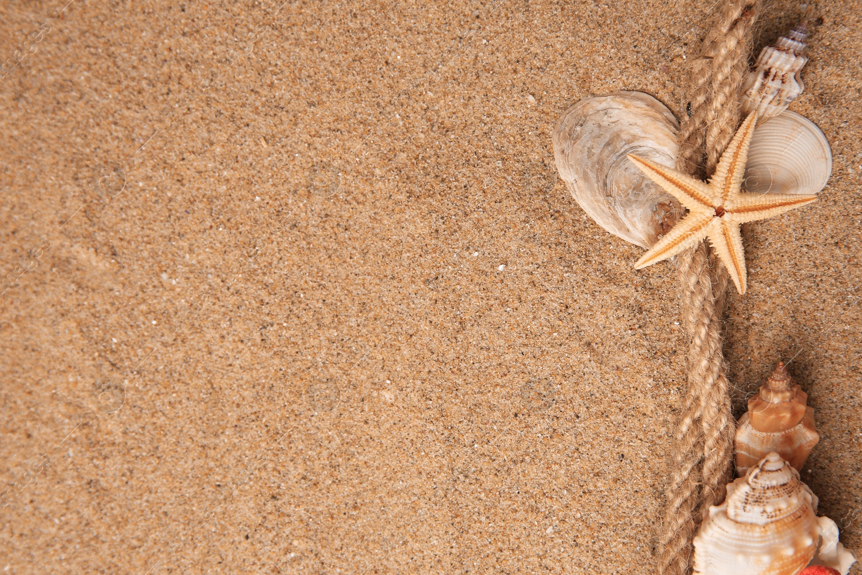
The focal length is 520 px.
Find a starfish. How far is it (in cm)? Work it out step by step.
Pixel: (716, 206)
Opposite edges: (635, 263), (817, 195)
Apparent size = √((817 - 635)² + (263 - 195)²) = 194 px
Actual size ≈ 8.2 cm
Distance = focal length · actual size / apparent size = 520 · 8.2 / 194 = 22.0 cm
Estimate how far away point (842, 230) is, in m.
0.247
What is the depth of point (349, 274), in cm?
27.5
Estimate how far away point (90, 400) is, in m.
0.288
